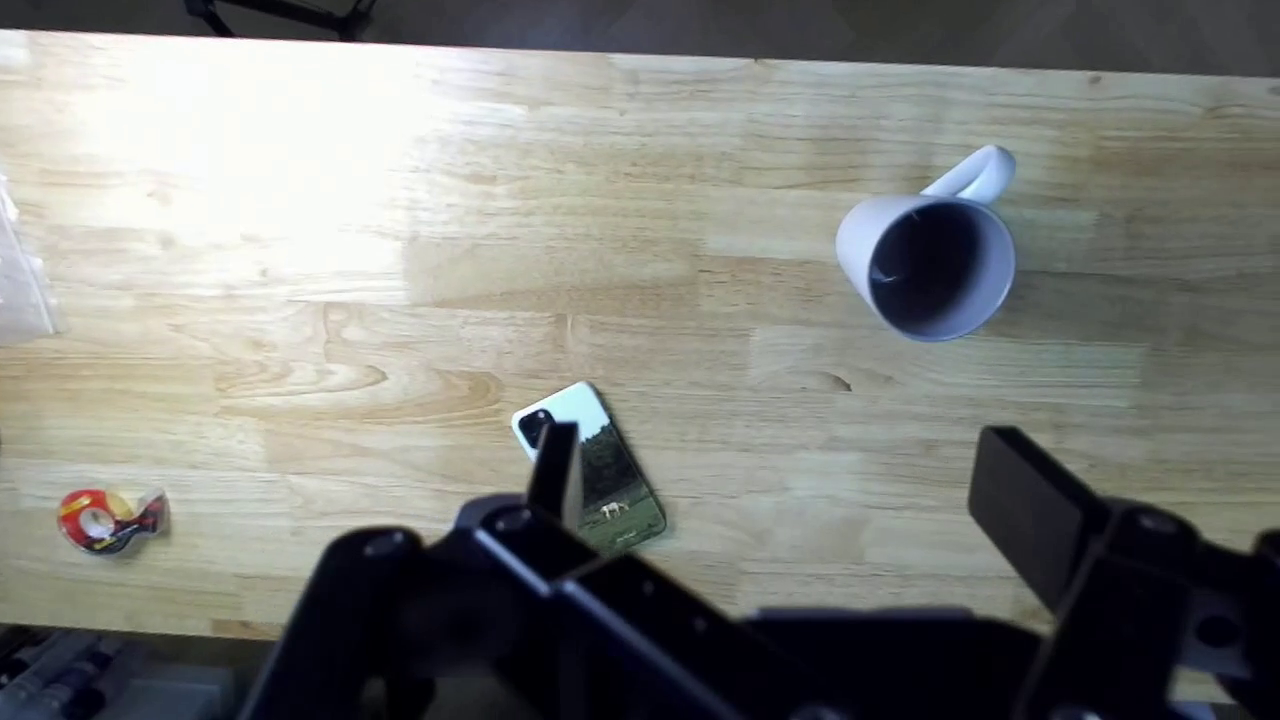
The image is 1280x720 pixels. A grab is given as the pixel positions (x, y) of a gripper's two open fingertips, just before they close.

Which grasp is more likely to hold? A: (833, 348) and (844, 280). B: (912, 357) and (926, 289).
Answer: B

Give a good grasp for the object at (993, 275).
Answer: [[844, 272], [986, 199]]

